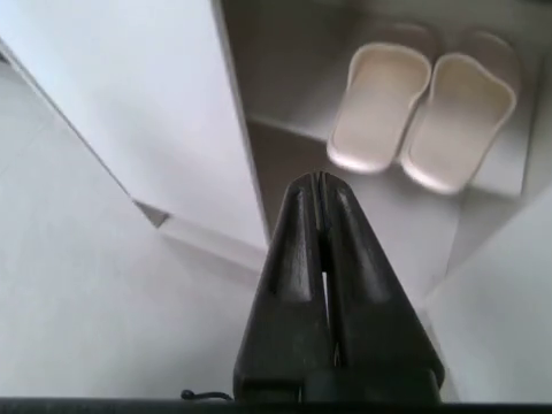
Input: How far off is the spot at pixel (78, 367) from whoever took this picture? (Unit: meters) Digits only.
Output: 0.736
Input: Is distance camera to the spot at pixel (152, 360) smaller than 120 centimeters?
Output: yes
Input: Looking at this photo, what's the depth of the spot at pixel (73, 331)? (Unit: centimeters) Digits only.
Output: 76.4
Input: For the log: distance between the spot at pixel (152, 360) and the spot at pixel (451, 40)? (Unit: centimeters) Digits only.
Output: 72.6
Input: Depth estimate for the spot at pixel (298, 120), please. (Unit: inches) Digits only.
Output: 18.2
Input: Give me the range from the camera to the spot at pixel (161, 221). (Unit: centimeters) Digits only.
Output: 83.7
